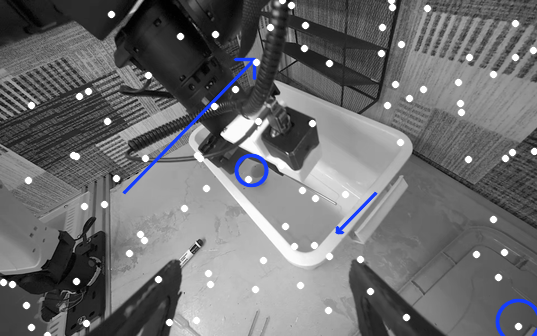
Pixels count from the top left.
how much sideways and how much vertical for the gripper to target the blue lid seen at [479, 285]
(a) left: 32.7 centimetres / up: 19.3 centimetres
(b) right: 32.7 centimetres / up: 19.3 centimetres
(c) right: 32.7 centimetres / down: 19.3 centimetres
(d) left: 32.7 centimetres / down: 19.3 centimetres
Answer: c
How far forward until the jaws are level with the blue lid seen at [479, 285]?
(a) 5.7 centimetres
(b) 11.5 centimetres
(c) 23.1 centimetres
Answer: b
